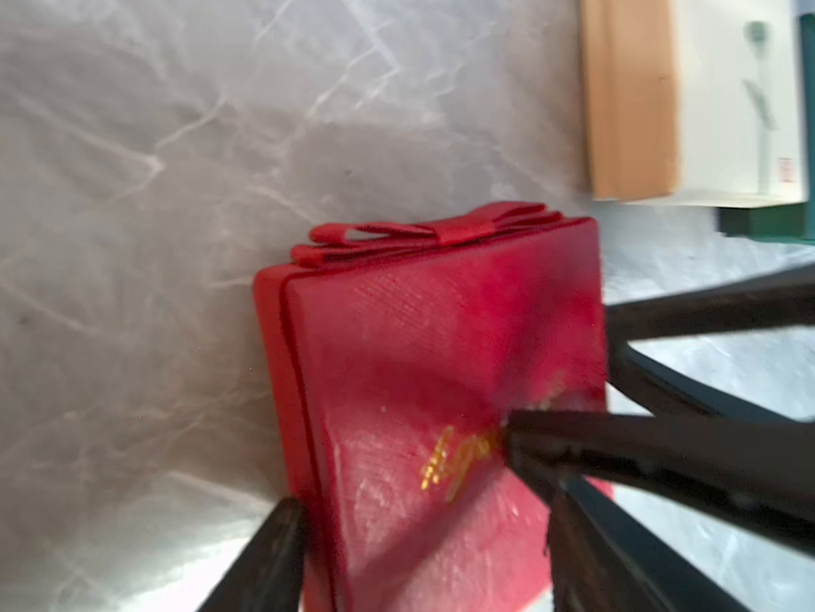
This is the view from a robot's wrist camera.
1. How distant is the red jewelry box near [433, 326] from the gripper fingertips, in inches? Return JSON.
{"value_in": 1.4}
